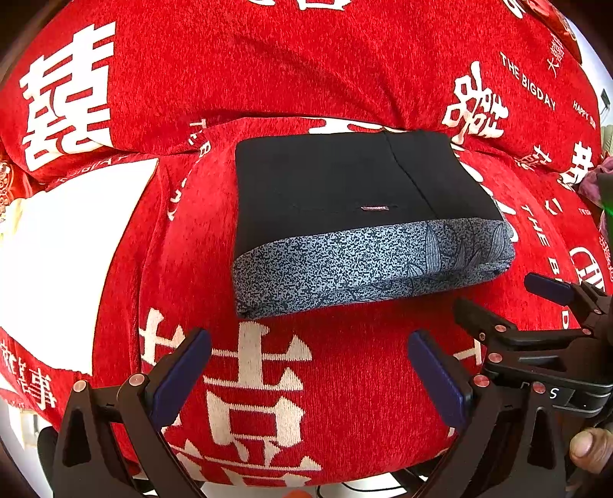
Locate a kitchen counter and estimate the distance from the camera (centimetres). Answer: Can't see any kitchen counter
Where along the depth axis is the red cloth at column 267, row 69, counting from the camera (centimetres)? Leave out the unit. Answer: 27.5
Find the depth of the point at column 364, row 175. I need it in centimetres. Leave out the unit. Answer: 20.0
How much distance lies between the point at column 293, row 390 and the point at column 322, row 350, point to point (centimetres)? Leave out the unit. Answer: 4.0
